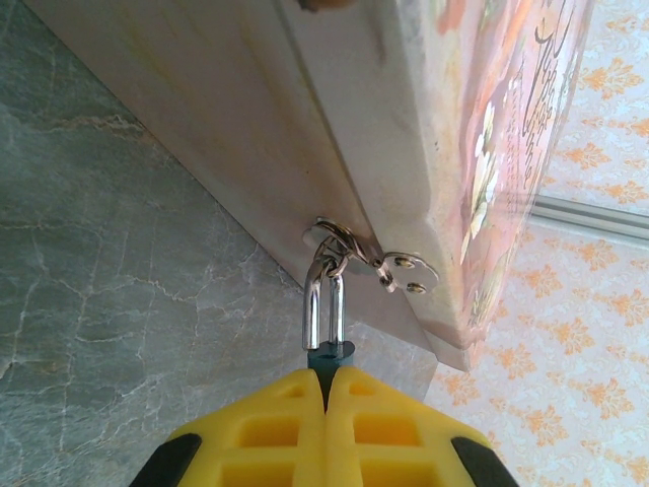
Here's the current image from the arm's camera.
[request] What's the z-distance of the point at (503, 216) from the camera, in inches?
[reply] 5.4 in
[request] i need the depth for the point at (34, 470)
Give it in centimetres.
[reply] 11.2 cm
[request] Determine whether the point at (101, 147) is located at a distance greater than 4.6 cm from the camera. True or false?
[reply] true
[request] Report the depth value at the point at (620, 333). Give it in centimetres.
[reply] 59.0 cm
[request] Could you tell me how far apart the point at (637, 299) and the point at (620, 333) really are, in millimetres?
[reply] 59 mm
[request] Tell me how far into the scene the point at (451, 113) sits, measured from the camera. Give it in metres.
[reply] 0.059 m
